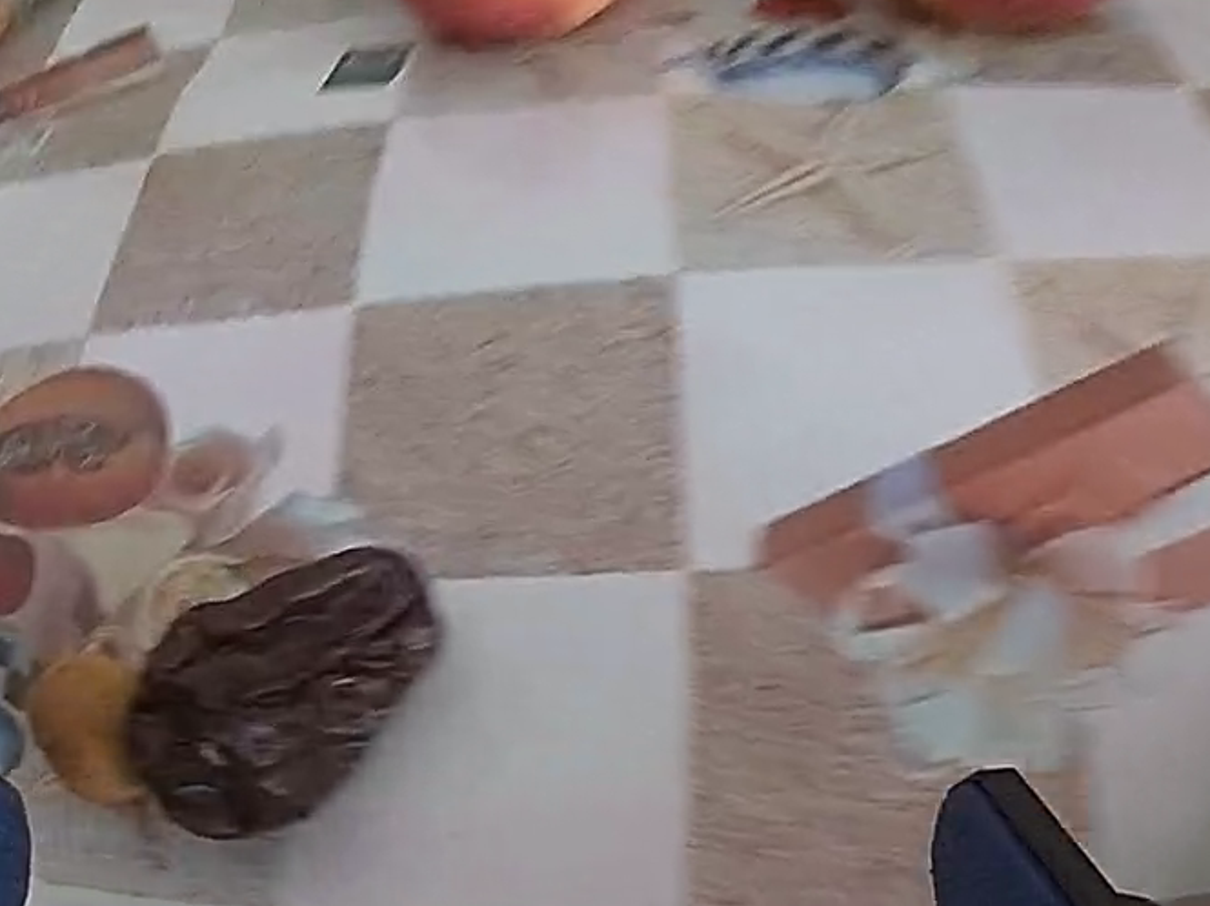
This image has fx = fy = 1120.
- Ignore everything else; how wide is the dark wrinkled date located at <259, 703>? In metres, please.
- 0.034 metres
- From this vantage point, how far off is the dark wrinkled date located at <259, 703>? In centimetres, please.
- Depth: 15.9 centimetres.
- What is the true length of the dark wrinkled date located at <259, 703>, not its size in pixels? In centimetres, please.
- Roughly 5.2 centimetres at its longest.
